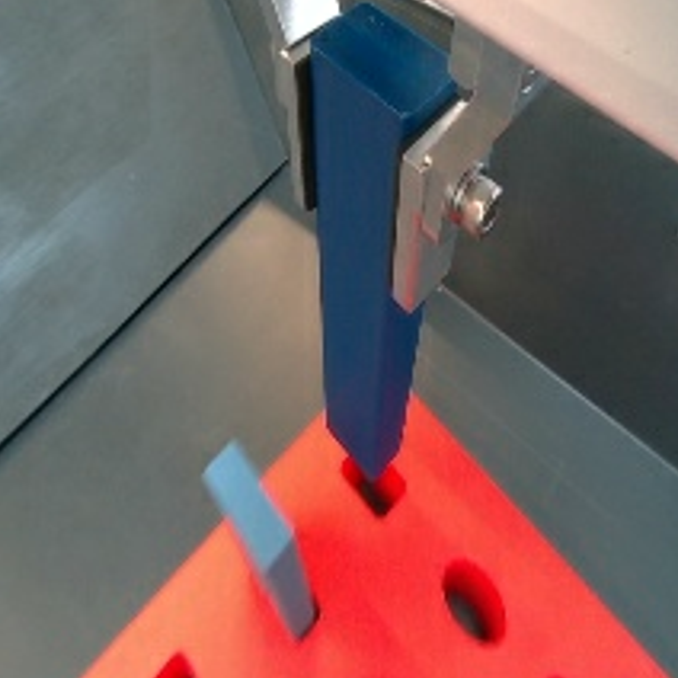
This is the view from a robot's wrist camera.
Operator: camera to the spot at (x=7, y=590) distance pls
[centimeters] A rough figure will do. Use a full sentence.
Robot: The spot at (x=7, y=590) lies at roughly 33 centimeters from the camera.
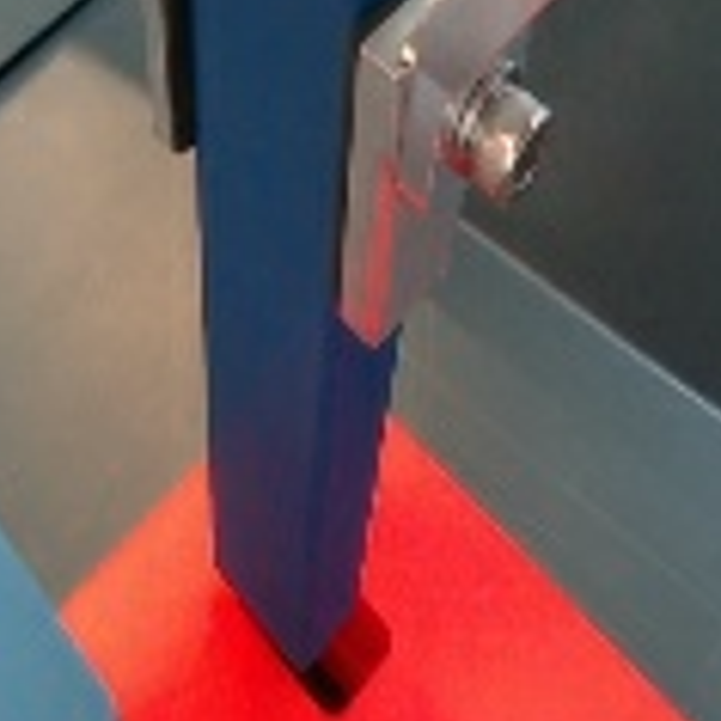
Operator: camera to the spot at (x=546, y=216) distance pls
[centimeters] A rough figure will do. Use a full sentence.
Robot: The spot at (x=546, y=216) lies at roughly 35 centimeters from the camera.
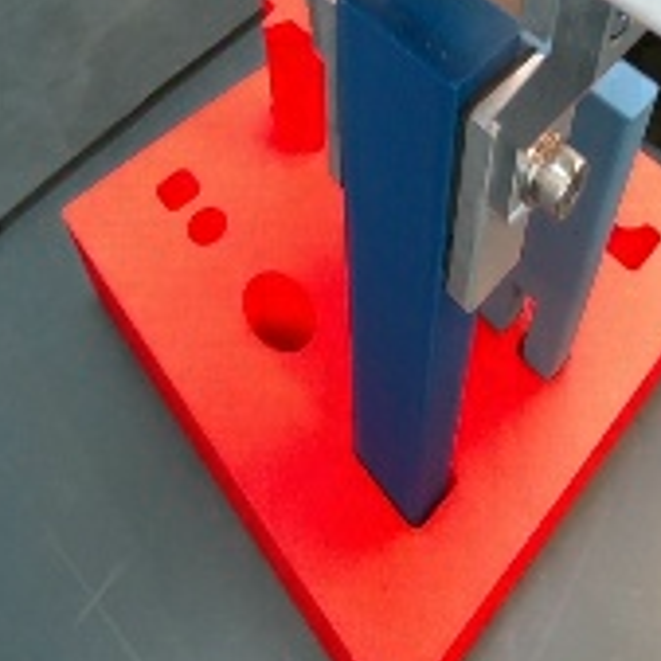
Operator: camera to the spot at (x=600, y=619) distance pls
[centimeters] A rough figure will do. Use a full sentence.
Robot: The spot at (x=600, y=619) lies at roughly 24 centimeters from the camera.
